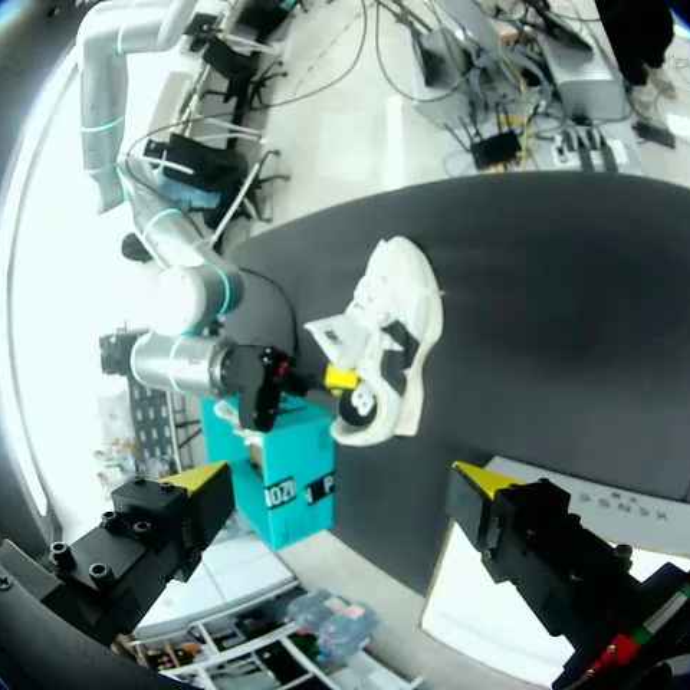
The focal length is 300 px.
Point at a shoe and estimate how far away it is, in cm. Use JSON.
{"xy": [397, 308], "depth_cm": 38.2}
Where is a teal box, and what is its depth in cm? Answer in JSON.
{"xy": [282, 473], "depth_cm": 50.4}
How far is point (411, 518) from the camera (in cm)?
44.9
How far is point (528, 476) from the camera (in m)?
0.29
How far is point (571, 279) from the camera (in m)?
0.26
